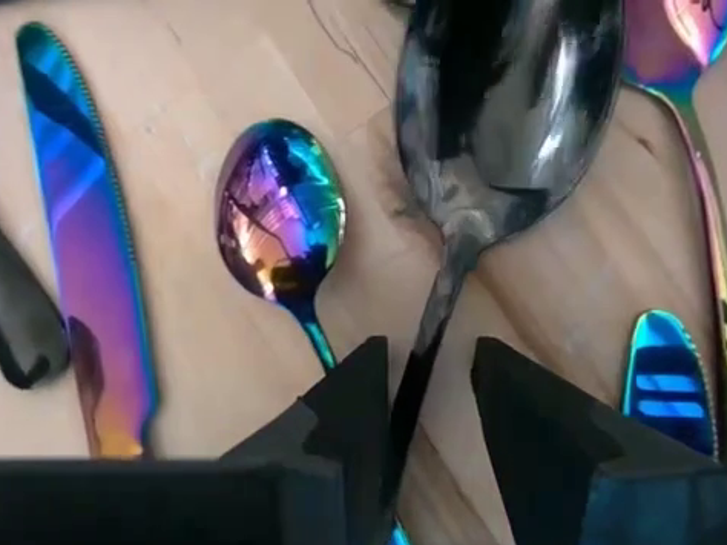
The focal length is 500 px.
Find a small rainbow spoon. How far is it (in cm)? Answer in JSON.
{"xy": [281, 208], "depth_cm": 10.2}
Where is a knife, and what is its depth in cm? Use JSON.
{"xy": [77, 231], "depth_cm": 11.7}
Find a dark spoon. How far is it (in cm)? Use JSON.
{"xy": [514, 108], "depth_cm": 9.0}
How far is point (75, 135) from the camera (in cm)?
11.7
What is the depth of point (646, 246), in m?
0.102
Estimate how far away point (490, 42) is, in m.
0.089
